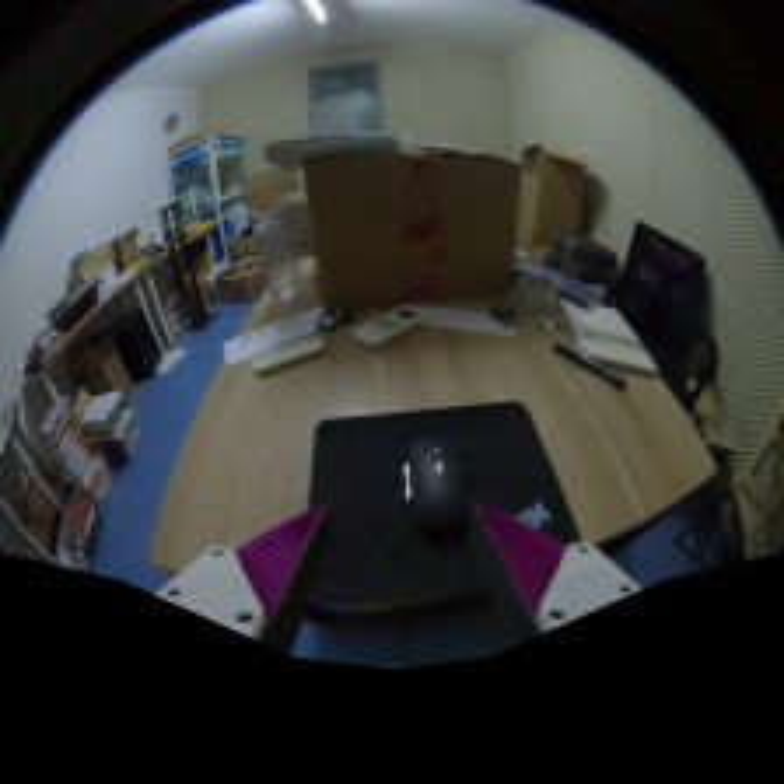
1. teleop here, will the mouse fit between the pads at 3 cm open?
no
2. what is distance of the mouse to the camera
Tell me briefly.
The camera sees the mouse at a depth of 23.9 cm.
